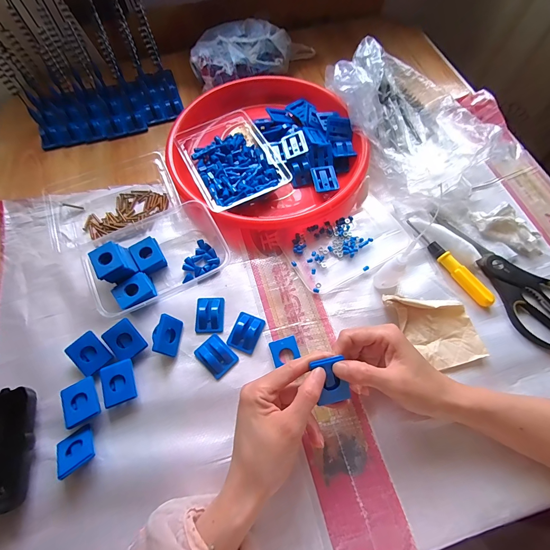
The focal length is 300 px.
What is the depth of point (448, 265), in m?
0.388
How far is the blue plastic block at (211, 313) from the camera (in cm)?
37.4
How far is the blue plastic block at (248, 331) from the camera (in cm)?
36.3
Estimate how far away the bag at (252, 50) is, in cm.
55.2
